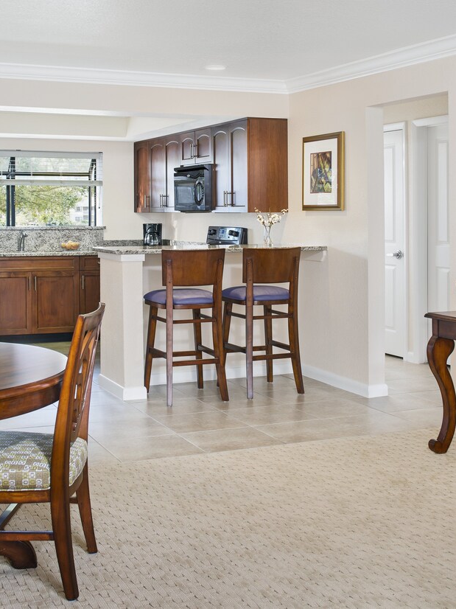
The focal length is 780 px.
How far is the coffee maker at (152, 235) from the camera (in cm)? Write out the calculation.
Opposite edges: (152, 222), (152, 245)
Actual span ≈ 24.3 cm
Span in pixels = 245 − 222 = 23 px
Depth = focal length × actual span / span in pixels = 780 × 24.3 / 23 = 824.1 cm
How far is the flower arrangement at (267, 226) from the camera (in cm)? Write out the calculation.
Opposite edges: (269, 211), (269, 245)
Actual span ≈ 25.7 cm
Span in pixels = 245 − 211 = 34 px
Depth = focal length × actual span / span in pixels = 780 × 25.7 / 34 = 589.6 cm
